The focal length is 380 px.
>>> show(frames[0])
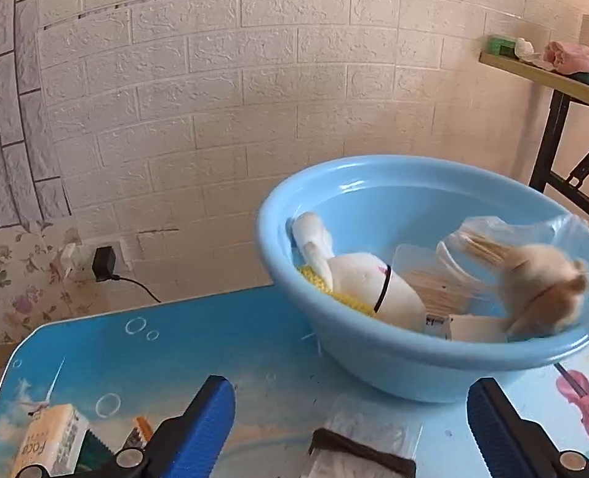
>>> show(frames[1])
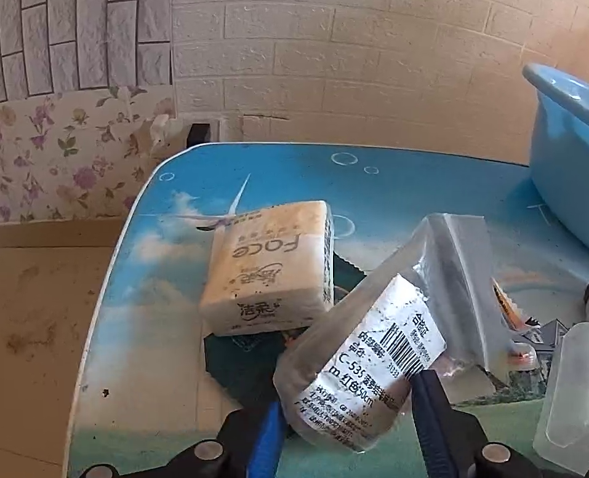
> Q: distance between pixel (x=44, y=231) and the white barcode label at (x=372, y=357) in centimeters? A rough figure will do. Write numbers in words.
One hundred ten centimetres
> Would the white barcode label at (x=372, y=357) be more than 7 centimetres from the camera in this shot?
Yes
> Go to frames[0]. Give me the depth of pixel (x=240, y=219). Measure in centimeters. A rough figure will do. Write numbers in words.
Eighty centimetres
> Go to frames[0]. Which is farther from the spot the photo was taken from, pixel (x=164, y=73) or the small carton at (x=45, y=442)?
Pixel (x=164, y=73)
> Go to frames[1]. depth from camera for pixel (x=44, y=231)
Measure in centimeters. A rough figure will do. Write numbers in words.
Ninety-one centimetres
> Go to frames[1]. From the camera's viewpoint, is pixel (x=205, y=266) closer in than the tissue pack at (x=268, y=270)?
No
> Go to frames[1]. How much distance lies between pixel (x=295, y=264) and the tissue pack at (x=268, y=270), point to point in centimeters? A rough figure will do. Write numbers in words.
One centimetre
